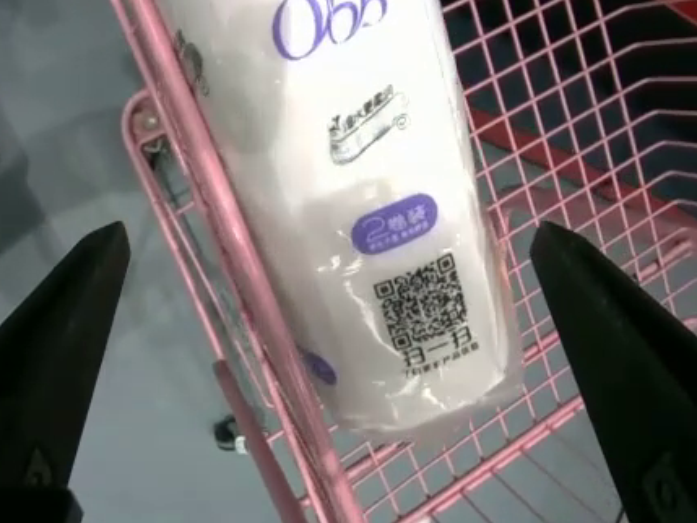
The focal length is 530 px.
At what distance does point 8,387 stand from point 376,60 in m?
0.111

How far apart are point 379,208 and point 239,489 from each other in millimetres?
935

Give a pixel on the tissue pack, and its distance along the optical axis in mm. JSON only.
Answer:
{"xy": [369, 179], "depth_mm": 148}

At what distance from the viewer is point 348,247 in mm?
153

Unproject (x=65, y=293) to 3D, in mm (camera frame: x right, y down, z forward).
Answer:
(-52, 6, 93)

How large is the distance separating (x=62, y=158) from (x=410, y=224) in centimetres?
80.1

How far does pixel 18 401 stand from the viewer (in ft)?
0.237

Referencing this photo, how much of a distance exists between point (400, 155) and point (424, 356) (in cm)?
6.3

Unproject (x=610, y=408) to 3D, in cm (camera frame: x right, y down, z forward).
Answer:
(4.6, 2.6, 9.9)

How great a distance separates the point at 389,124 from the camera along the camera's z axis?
0.474 feet

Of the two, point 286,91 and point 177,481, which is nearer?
point 286,91

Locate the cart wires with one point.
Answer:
(290, 380)

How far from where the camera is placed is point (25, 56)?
2.464 feet

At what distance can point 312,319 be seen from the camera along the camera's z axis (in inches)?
6.45

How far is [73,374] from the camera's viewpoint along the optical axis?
0.292 ft

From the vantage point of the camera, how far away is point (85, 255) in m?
0.102

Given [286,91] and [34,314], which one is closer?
[34,314]

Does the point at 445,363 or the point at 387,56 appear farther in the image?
the point at 445,363

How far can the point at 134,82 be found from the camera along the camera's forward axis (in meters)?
0.797
